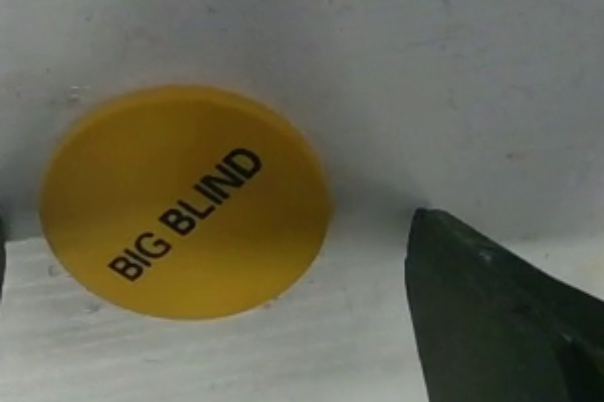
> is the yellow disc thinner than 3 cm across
Nope
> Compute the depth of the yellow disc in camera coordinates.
I'd estimate 14.5 cm.
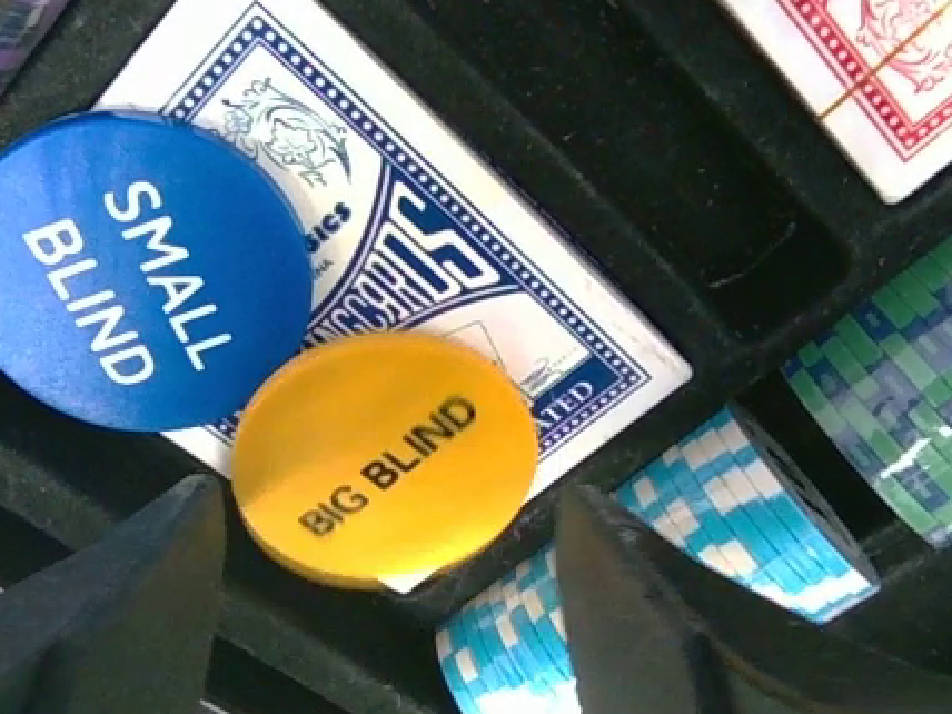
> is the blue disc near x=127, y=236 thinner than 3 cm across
Nope
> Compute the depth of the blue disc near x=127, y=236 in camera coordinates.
I'd estimate 13.0 cm.
